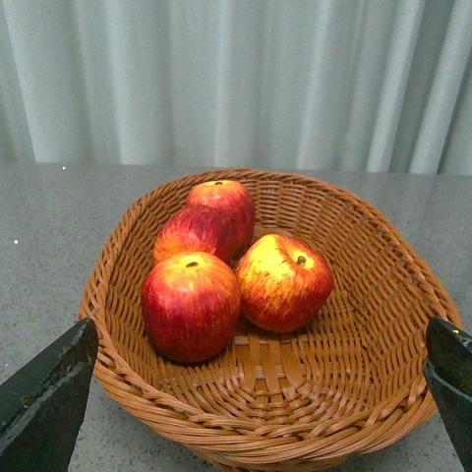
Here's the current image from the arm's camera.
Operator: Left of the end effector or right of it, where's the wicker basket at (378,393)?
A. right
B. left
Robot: A
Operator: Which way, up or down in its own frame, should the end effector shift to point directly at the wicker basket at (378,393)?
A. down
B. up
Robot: A
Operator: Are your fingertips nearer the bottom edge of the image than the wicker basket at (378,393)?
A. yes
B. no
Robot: B
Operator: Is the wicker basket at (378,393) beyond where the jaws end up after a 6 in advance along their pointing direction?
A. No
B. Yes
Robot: A
